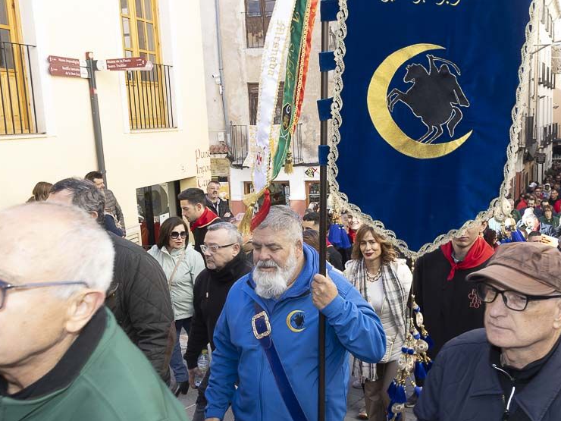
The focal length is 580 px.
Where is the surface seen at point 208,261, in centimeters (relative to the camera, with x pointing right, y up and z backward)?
(-52, -37, -437)

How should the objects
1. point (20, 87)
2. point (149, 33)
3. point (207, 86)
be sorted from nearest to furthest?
1. point (20, 87)
2. point (149, 33)
3. point (207, 86)

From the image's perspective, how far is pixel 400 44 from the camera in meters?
2.98

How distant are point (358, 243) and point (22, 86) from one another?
5.84 meters

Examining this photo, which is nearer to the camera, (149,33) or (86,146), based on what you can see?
(86,146)

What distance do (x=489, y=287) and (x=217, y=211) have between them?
9.35 meters

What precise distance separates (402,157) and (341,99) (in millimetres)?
452

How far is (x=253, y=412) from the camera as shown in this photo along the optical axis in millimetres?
3011

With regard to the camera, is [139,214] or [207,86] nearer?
[139,214]

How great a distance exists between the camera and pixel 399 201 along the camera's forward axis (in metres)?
3.16

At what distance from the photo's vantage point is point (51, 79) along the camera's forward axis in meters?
8.66

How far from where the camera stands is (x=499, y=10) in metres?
2.92

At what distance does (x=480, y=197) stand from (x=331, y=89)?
1001 mm

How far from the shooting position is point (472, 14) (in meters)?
2.94

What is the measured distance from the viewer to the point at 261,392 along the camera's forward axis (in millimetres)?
2955

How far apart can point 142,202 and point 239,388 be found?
879 cm

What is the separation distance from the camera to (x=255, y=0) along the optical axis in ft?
60.3

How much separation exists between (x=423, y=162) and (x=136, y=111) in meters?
8.52

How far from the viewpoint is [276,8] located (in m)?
2.79

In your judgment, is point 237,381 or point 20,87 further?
point 20,87

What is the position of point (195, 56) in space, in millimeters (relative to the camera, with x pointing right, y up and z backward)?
(-1728, 3154, -12119)

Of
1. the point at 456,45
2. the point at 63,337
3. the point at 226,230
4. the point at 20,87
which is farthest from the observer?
the point at 20,87

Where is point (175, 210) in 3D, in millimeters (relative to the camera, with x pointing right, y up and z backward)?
(-2166, 2, -12386)
